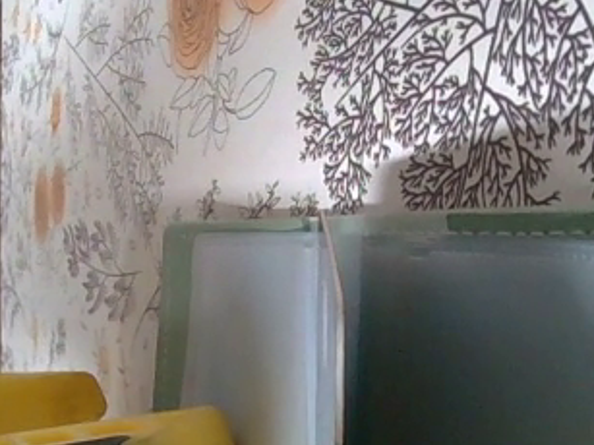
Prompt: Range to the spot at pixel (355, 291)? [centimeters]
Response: 12.3 cm

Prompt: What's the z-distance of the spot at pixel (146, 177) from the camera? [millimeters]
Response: 237 mm

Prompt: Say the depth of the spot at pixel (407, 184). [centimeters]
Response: 11.9 cm

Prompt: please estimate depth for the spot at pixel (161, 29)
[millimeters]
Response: 226 mm

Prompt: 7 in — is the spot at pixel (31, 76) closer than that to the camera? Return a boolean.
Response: False

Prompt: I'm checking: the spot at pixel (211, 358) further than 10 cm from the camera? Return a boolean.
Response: True

